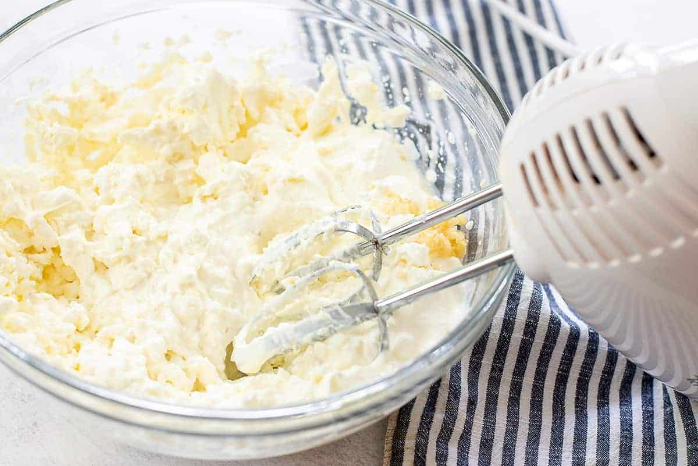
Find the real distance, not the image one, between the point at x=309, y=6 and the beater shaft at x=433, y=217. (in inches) 7.3 inches
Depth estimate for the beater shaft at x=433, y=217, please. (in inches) 20.4 inches
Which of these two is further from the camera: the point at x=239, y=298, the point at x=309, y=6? the point at x=309, y=6
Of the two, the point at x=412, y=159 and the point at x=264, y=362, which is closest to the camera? the point at x=264, y=362
